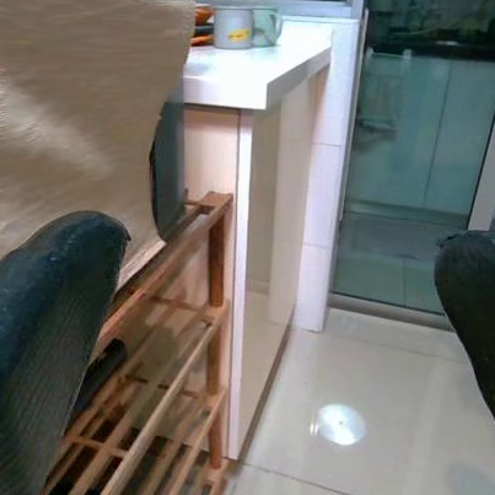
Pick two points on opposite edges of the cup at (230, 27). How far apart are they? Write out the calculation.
Real span ≈ 7.0 cm
Endpoints: (214, 27), (252, 27)
Span in pixels = 252 − 214 = 38 px
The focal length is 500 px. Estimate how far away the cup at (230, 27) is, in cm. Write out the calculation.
Depth = focal length × real span / span in pixels = 500 × 7.0 / 38 = 92.1 cm
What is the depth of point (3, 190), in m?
0.291
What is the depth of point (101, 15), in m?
0.320
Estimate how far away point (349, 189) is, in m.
1.231
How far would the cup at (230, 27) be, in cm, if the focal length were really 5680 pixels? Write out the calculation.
Depth = focal length × real span / span in pixels = 5680 × 7.0 / 38 = 1046.3 cm
